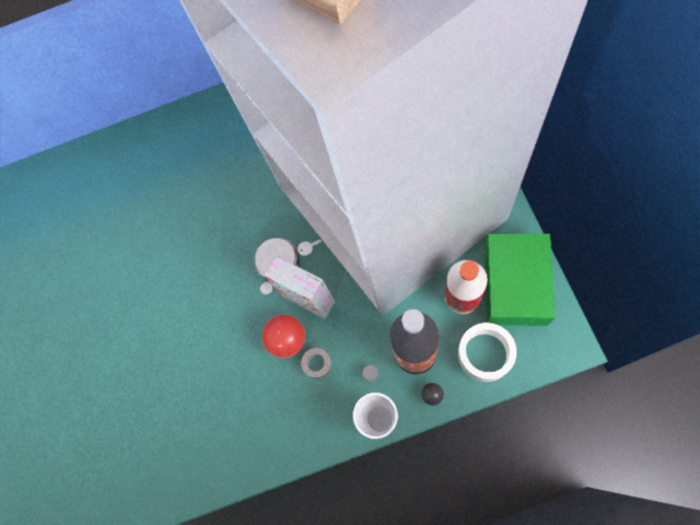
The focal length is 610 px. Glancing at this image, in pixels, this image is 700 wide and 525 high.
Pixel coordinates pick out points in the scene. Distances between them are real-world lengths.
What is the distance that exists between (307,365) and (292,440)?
13.5 centimetres

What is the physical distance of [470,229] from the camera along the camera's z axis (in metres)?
1.054

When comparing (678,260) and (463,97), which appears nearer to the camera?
(463,97)

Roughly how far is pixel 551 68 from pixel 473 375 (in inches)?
22.19

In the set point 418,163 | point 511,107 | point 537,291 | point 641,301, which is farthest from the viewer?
point 641,301

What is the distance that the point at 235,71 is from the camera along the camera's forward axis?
0.767m

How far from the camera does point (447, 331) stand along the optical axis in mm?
1130

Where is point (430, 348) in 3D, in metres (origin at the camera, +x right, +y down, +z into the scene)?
(0.122, 0.130, 0.928)

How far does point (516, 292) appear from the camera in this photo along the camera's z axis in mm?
1067

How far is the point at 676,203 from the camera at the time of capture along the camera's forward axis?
104.8 centimetres

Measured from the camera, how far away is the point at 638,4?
37.26 inches

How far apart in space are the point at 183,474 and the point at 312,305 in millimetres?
389

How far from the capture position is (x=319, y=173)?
0.712 meters

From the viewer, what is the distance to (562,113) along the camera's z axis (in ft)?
4.452

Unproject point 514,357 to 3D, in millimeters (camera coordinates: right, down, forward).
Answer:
(284, 163, 1056)

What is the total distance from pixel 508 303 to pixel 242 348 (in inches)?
19.61
